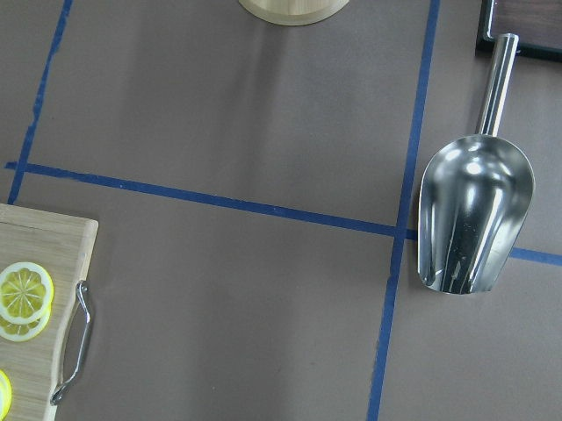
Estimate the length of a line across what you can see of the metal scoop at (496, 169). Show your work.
Physical size ≈ 8.6 cm
Opposite edges: (440, 150), (534, 183)
Size in the image = √((534 - 440)² + (183 - 150)²) = 100 px
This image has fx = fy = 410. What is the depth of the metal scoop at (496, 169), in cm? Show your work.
Depth = focal length × physical size / size in the image = 410 × 8.6 / 100 = 35.3 cm
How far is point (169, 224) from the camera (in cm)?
41.6
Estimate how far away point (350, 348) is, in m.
0.390
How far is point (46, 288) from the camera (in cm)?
38.9
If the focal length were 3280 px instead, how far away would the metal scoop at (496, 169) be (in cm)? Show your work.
Depth = focal length × physical size / size in the image = 3280 × 8.6 / 100 = 282.1 cm
